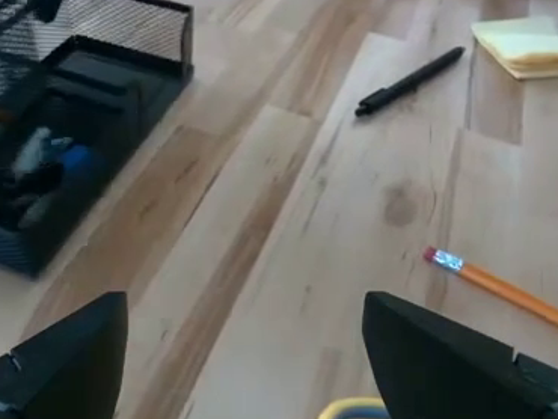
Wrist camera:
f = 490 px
Prompt: The yellow scissors @ x=356, y=407 are on the left or the right of the end effector?
Response: Right

Prompt: You're looking through the wrist camera. How would you move to aim straight at the black organizer @ x=85, y=71? (Unit: meters)
Response: 0.107 metres to the left / 0.044 metres up

Prompt: Estimate how much forward motion is left before the fingertips draw even with the black organizer @ x=85, y=71. (Unit: meters)
Response: About 0.290 metres

